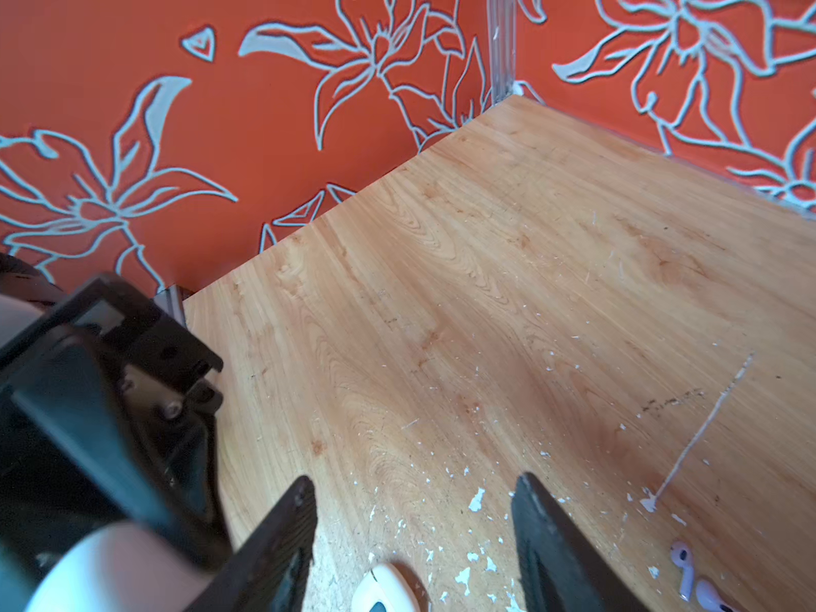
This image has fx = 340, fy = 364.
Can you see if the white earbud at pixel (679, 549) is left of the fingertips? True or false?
False

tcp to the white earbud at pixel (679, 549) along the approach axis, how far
88 mm

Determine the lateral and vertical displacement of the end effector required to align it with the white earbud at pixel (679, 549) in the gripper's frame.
Right 203 mm, down 191 mm

